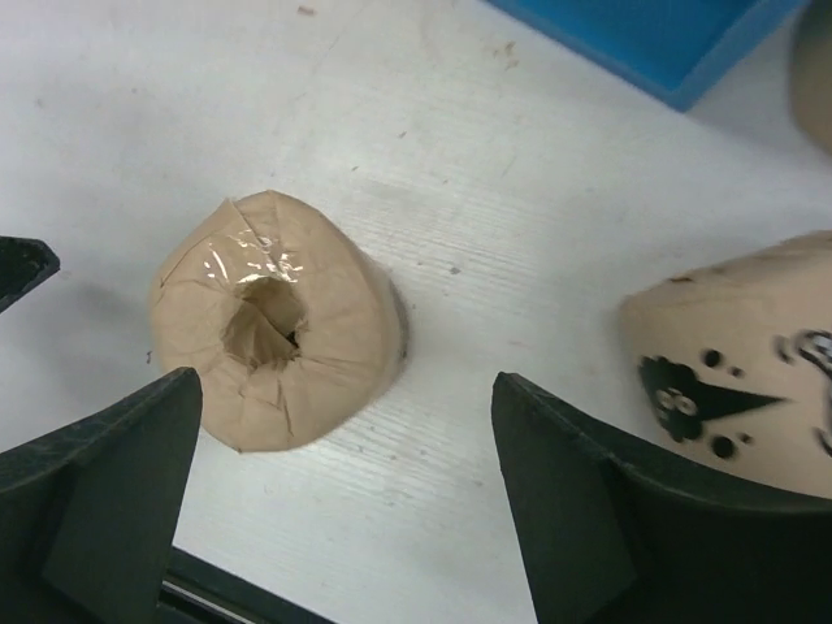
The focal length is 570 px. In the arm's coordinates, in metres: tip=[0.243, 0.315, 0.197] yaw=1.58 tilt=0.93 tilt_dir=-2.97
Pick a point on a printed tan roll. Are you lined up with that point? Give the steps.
Printed tan roll: pixel (273, 302)
Where the gripper would land if lowered straight down: (387, 365)
Gap right in the image ≈ -0.050 m
Gap up in the image ≈ 0.025 m
Image right, in the arm's axes = (cos(yaw), sin(yaw)) = (cos(1.58), sin(1.58)) = (-0.009, 1.000)
Image up, in the arm's axes = (-sin(yaw), cos(yaw)) = (-1.000, -0.009)
Move = gap right × image right + gap up × image up = -0.050 × (-0.009, 1.000) + 0.025 × (-1.000, -0.009) = (-0.025, -0.050) m
Target = tip + move = (0.243, 0.315) + (-0.025, -0.050) = (0.218, 0.265) m
Length of the move = √((-0.025)² + (-0.050)²) = 0.056 m
Lined up (within 0.02 m)? 0.056 ≥ 0.02, so no
